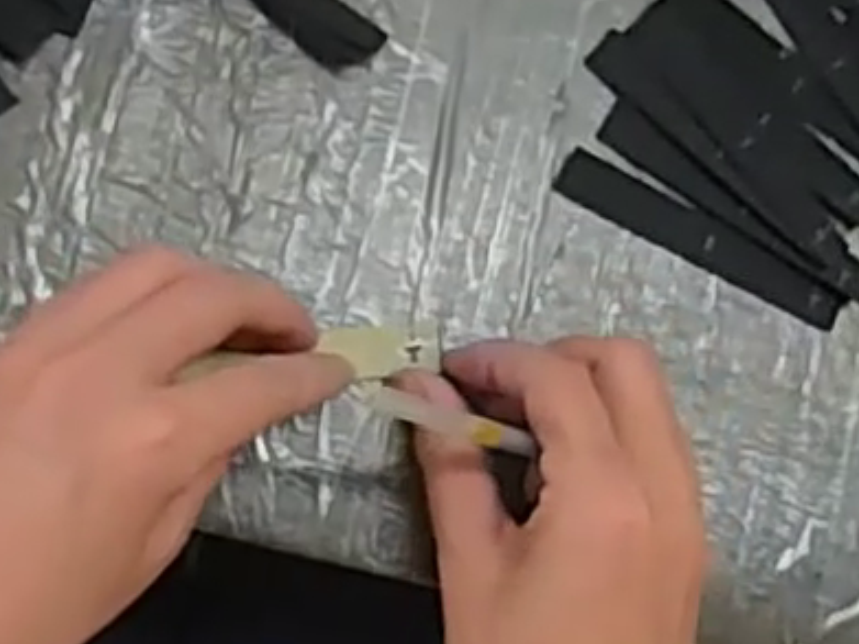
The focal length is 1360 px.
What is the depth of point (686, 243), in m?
0.403
